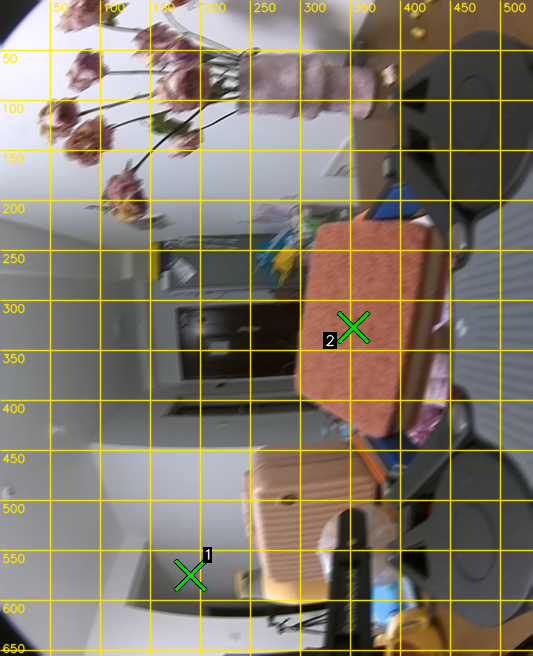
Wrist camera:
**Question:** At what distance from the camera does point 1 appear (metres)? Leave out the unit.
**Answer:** 2.69

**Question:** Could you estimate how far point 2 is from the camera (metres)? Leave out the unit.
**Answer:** 0.13

